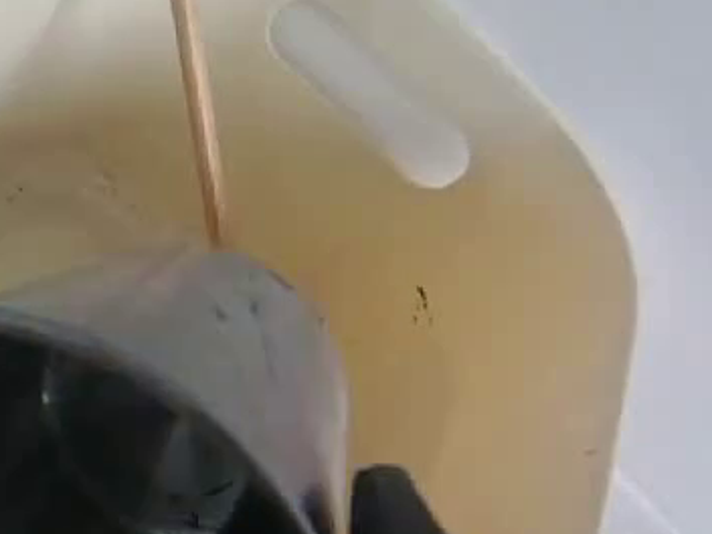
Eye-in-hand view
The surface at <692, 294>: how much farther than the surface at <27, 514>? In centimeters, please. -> Around 15.5 centimetres
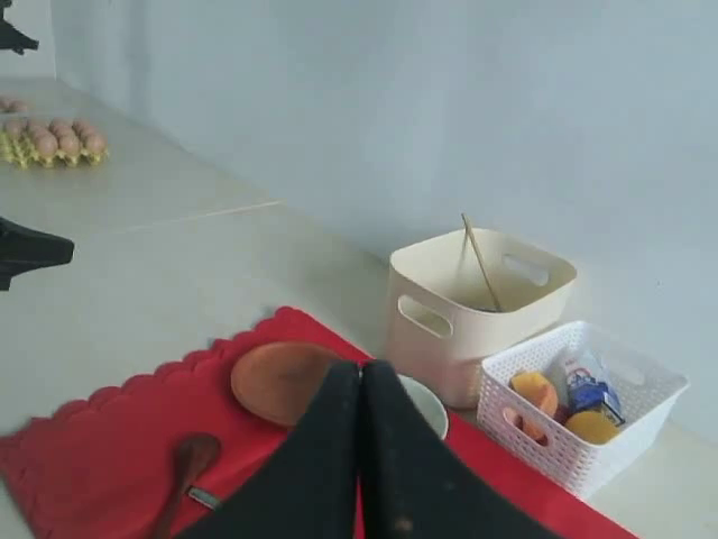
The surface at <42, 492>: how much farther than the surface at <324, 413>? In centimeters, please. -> Around 40.3 centimetres
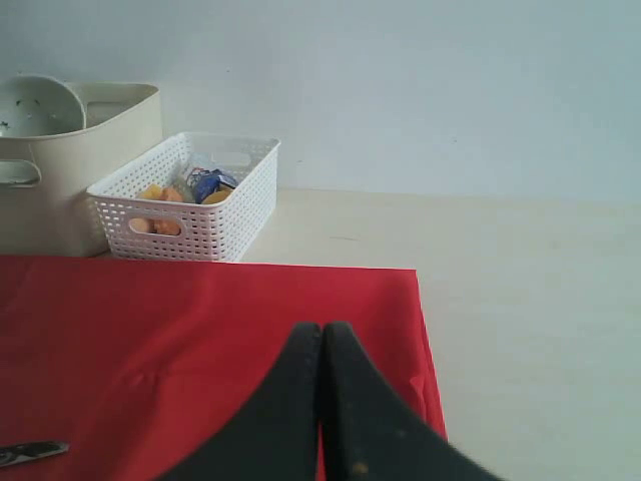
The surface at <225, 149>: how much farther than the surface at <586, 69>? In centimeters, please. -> Around 8.9 centimetres
